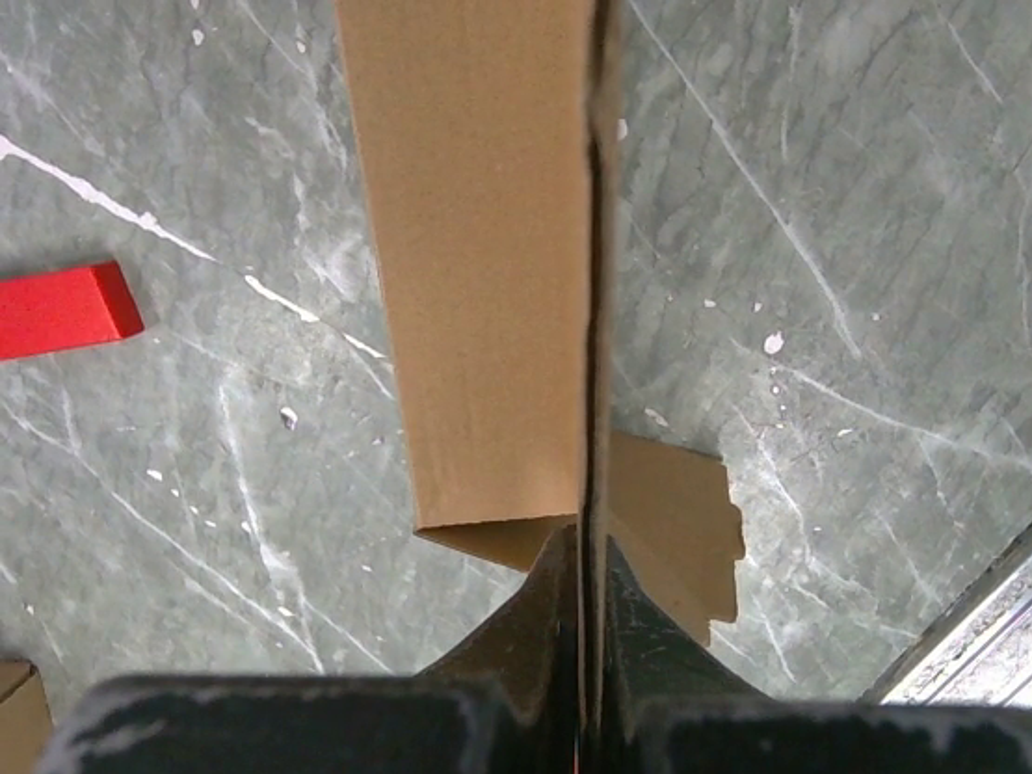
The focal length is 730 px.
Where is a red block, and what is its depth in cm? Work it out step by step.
Position in the image: (66, 307)
Opposite edges: (59, 271), (73, 347)
Size in pixels = sqrt((73 - 59)^2 + (347 - 271)^2) = 77 px
True size ≈ 2.9 cm
Distance from the camera = focal length * true size / size in pixels = 730 * 2.9 / 77 = 27.5 cm
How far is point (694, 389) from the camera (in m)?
0.283
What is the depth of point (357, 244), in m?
0.268
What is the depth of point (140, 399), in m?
0.298
